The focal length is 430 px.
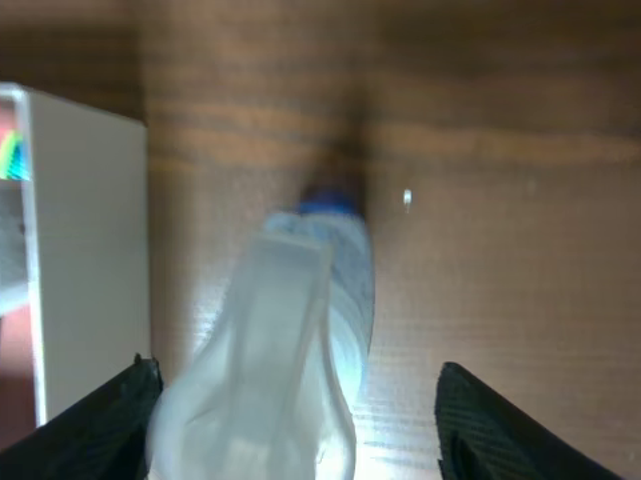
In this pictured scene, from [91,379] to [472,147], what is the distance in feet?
0.68

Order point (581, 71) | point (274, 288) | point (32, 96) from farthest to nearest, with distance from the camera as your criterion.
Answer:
point (581, 71), point (32, 96), point (274, 288)

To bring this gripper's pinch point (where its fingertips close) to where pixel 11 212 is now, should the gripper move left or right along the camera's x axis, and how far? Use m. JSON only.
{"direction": "left", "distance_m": 0.107}

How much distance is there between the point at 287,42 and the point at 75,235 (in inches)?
5.43

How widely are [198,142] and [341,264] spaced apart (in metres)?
0.14

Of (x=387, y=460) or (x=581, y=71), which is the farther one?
(x=387, y=460)

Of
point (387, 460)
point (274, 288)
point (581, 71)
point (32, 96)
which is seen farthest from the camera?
point (387, 460)

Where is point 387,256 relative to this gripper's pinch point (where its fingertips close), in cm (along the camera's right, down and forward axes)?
(4.0, -2.6, 13.4)

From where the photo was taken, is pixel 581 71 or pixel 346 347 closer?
pixel 346 347

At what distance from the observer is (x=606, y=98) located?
214mm

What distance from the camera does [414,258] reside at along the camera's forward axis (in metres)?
0.23

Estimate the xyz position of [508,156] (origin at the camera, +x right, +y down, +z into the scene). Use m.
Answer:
(0.093, -0.042, 0.220)

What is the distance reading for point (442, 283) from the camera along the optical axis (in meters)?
0.23

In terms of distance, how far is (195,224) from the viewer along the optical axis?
0.23 meters

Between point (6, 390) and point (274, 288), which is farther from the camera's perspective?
point (6, 390)

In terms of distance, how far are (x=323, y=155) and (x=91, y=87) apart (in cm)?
13.1

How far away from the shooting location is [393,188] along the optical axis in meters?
0.23

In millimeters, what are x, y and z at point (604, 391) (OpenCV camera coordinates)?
(147, 78, 231)

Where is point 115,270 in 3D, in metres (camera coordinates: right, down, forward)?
(-0.097, 0.014, 0.200)

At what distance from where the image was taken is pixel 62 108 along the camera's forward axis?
15.8 cm

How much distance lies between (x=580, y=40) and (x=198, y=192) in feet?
0.67

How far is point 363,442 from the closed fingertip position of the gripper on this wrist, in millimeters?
168

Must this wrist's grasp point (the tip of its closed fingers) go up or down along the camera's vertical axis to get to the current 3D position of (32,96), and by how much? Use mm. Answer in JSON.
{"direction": "up", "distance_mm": 84}

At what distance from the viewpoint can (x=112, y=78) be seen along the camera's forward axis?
225 mm

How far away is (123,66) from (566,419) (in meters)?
0.30

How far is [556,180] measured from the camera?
0.22 m

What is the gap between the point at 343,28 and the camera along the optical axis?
0.22 metres
